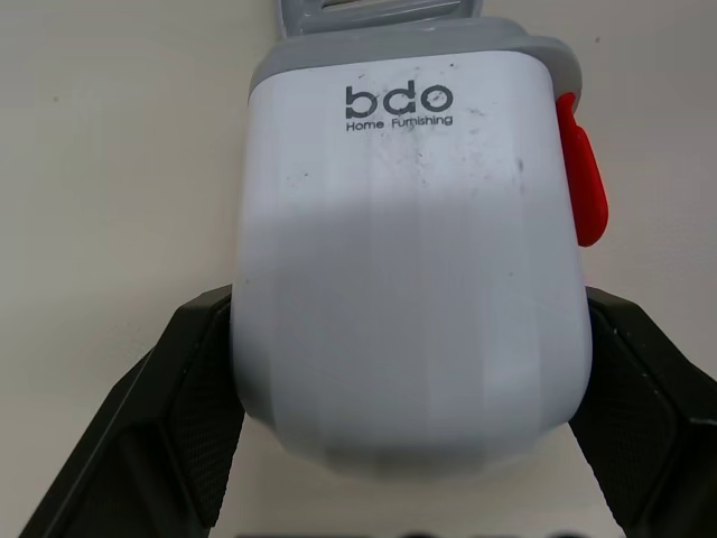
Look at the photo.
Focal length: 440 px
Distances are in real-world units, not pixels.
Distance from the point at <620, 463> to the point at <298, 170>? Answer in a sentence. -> From the point at <298, 170> to the point at <620, 463> it is 7.1 centimetres.
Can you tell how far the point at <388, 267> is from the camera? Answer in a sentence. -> In camera coordinates, the point at <388, 267> has a depth of 6.9 centimetres.
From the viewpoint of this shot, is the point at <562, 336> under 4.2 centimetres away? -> No
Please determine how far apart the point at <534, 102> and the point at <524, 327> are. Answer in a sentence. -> Going straight from the point at <534, 102> to the point at <524, 327> covers 4.2 centimetres.
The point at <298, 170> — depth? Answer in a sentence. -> The distance from the camera to the point at <298, 170> is 7.6 centimetres.
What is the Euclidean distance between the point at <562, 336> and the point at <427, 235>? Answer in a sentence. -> The straight-line distance between the point at <562, 336> and the point at <427, 235> is 2.6 centimetres.
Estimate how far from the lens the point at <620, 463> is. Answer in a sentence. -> The point at <620, 463> is at a depth of 6.9 centimetres.
